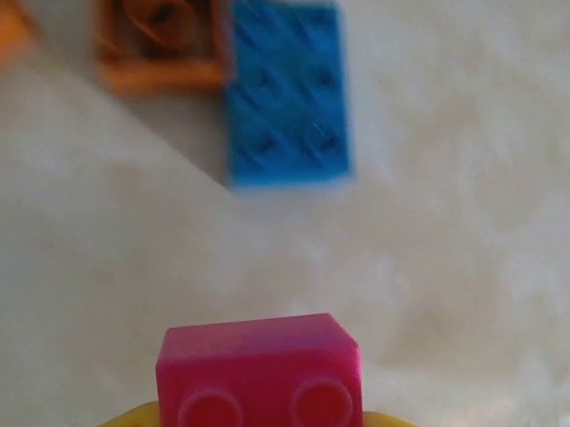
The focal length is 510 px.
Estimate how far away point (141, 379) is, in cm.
14.3
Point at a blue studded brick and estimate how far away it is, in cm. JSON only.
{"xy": [288, 89], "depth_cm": 13.2}
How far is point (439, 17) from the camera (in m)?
0.16
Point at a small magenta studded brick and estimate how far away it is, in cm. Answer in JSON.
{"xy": [261, 412], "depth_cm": 7.4}
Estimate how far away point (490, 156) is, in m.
0.16
